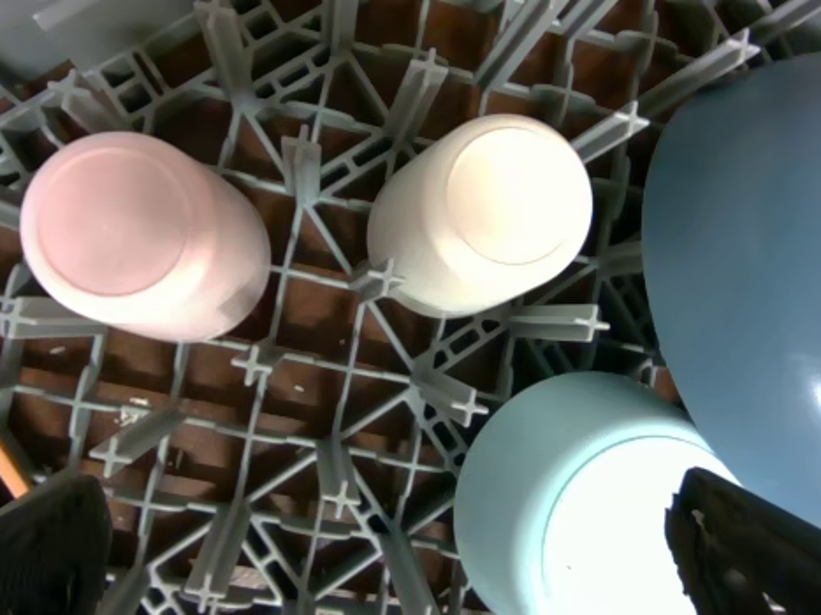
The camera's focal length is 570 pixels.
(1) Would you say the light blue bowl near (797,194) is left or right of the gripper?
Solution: Going by the photo, right.
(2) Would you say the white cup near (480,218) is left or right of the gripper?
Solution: Going by the photo, right.
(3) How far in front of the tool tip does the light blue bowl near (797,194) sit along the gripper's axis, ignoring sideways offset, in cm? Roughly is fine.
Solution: Something like 11 cm.
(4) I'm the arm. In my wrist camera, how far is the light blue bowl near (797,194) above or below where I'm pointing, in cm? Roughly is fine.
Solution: Target offset 3 cm up.
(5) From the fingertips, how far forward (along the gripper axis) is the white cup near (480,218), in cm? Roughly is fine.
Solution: I'd say 10 cm.
